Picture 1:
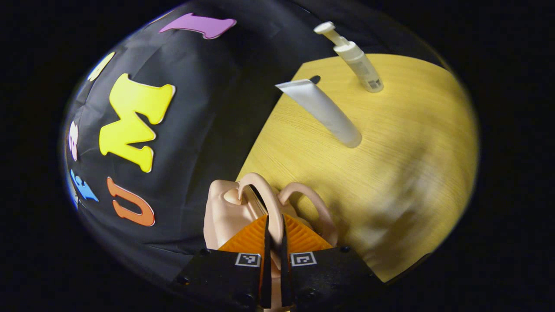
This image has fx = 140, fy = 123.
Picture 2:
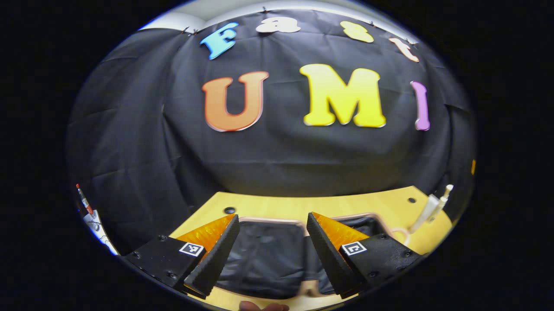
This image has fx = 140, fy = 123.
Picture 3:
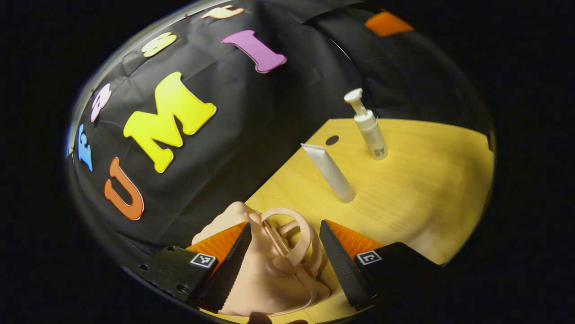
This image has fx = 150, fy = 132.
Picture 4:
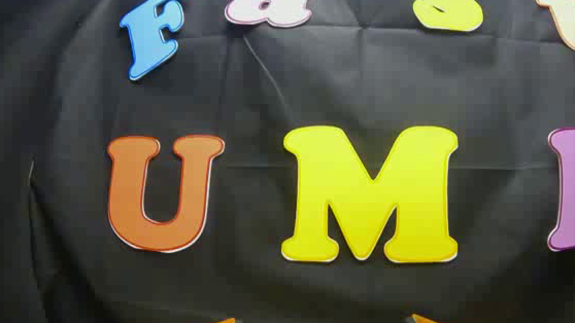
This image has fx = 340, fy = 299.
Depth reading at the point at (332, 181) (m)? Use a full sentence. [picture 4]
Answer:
Relative to the camera, the point at (332, 181) sits at a depth of 0.613 meters.
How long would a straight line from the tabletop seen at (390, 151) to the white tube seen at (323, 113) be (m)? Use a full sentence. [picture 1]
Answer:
A straight line from the tabletop seen at (390, 151) to the white tube seen at (323, 113) would be 0.129 meters long.
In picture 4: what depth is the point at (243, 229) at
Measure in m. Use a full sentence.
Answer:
The distance between the camera and the point at (243, 229) comes out to 0.629 meters.
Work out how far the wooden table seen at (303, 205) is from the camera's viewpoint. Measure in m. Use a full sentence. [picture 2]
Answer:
From the lens, the wooden table seen at (303, 205) is about 0.504 meters away.
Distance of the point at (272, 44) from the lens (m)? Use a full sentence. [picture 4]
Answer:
The camera is separated from the point at (272, 44) by 0.710 meters.
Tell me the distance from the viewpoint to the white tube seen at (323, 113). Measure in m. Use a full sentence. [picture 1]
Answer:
The distance between the lens and the white tube seen at (323, 113) is 0.146 meters.
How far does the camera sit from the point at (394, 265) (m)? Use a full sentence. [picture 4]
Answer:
Relative to the camera, the point at (394, 265) sits at a depth of 0.559 meters.
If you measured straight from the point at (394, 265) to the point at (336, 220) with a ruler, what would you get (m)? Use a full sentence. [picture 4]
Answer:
The point at (394, 265) and the point at (336, 220) are 0.150 meters apart.
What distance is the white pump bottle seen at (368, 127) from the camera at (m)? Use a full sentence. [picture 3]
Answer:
The distance between the camera and the white pump bottle seen at (368, 127) comes out to 0.236 meters.
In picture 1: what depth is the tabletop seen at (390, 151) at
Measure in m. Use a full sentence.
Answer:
The tabletop seen at (390, 151) appears at a camera distance of 0.158 meters.
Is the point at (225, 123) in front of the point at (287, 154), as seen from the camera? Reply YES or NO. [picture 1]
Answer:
NO
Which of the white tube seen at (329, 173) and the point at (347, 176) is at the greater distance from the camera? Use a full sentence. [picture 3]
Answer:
Between the white tube seen at (329, 173) and the point at (347, 176), the more distant from the lens is the point at (347, 176).
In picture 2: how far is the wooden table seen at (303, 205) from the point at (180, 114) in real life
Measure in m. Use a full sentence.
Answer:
The point at (180, 114) and the wooden table seen at (303, 205) sit about 0.705 meters from each other.
